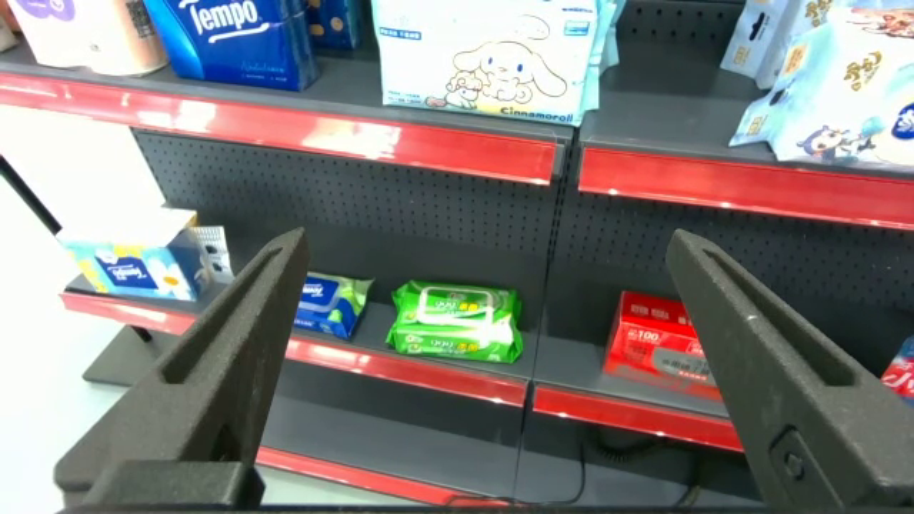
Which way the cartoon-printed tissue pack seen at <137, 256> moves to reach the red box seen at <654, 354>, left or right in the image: right.
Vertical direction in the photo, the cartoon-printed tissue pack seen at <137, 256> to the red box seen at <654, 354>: down.
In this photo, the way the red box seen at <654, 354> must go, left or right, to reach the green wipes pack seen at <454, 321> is left.
